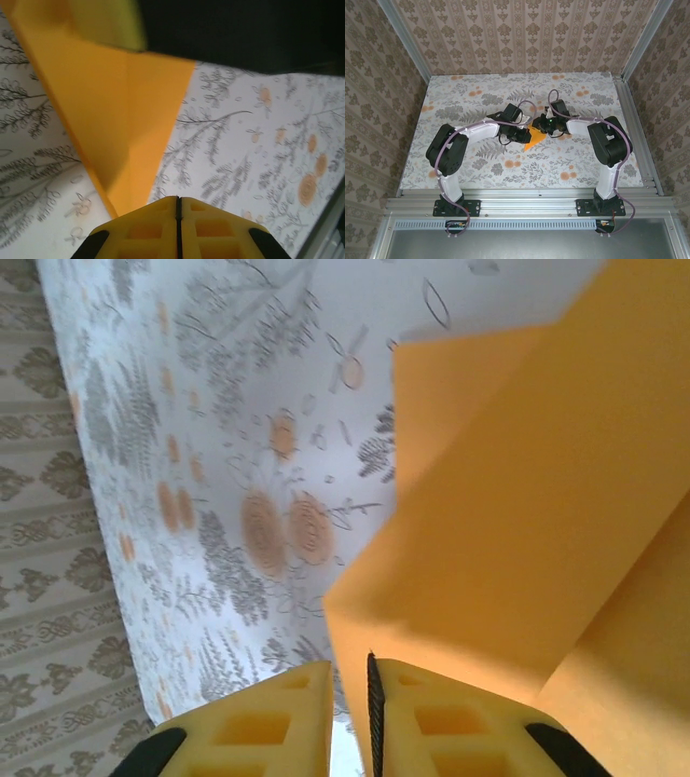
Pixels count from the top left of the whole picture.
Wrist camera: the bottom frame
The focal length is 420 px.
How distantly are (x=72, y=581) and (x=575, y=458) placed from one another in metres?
0.698

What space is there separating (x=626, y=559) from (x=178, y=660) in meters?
0.398

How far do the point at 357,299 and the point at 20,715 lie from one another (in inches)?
28.58

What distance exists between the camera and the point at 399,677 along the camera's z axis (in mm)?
80

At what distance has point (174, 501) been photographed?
0.295m

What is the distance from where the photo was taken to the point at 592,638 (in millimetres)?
88

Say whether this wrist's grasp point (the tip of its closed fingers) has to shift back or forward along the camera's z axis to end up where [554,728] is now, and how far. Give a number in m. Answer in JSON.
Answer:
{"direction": "back", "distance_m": 0.031}

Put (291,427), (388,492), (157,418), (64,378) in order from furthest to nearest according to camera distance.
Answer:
1. (64,378)
2. (157,418)
3. (291,427)
4. (388,492)

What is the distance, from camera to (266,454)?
0.180 metres

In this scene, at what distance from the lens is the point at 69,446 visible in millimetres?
597

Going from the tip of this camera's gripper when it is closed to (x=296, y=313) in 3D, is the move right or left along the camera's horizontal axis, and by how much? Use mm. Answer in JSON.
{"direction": "left", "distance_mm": 19}

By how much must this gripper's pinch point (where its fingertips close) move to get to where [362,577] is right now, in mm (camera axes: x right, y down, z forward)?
(3, -17, 36)

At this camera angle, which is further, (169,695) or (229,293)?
(169,695)

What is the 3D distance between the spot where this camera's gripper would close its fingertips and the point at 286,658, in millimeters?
124

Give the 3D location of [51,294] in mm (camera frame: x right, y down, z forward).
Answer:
(-359, -270, 503)

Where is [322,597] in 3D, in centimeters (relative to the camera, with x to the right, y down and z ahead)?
(-1.1, 3.2, 17.0)

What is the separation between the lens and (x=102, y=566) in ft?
2.072

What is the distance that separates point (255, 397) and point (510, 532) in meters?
0.124

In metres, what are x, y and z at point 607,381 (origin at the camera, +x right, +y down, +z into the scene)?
(0.046, -0.024, 0.074)

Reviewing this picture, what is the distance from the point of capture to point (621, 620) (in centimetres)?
8.3

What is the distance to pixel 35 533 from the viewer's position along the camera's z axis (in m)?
0.577

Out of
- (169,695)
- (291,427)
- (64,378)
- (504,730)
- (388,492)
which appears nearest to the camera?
(504,730)

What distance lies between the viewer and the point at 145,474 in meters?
0.343

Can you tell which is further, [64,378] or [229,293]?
[64,378]

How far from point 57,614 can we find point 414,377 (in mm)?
676

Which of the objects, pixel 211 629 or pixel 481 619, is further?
pixel 211 629

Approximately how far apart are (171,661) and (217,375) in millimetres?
324
